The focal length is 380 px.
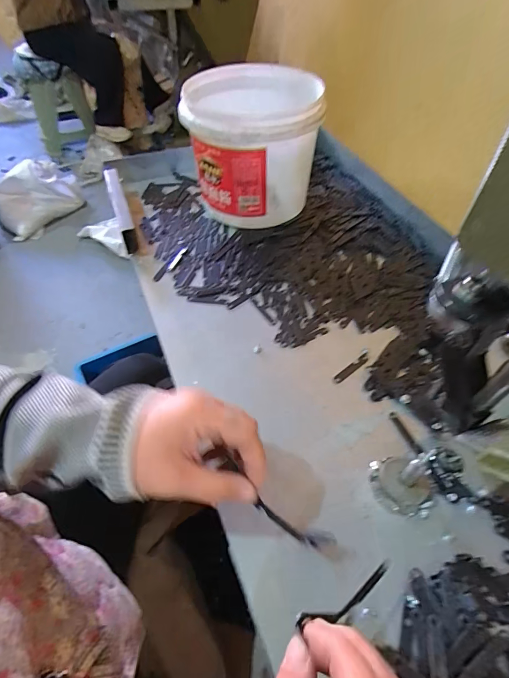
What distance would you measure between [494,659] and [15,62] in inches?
111.60

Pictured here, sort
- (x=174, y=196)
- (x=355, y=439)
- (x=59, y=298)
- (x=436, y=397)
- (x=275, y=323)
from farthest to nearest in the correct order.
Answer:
(x=59, y=298) > (x=174, y=196) > (x=275, y=323) > (x=355, y=439) > (x=436, y=397)

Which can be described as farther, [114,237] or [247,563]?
[114,237]

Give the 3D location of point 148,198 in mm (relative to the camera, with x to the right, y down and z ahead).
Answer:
(-168, -222, 594)

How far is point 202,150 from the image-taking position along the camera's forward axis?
493 millimetres

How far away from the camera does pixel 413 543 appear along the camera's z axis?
0.965ft

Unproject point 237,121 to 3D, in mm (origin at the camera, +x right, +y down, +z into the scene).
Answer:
(-20, -256, 441)

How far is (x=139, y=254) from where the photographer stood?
50.8 cm

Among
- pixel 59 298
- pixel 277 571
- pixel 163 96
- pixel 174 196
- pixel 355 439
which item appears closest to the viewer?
pixel 277 571

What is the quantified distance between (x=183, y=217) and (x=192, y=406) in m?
0.40

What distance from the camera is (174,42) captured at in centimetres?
205.2

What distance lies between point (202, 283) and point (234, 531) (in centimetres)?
29.4

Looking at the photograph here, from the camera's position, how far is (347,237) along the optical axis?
539mm

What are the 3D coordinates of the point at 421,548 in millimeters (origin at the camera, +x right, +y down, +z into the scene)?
(129, 163, 292)

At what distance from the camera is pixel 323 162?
67.0 centimetres

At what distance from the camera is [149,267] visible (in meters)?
0.49

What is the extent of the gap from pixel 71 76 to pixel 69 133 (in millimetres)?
298

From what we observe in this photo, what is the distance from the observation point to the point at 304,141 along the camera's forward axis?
0.46 metres

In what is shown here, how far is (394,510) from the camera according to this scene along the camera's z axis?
0.31m

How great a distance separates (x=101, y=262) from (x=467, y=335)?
1699 millimetres

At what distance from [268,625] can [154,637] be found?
28.2 centimetres

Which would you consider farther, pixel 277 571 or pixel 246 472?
pixel 277 571
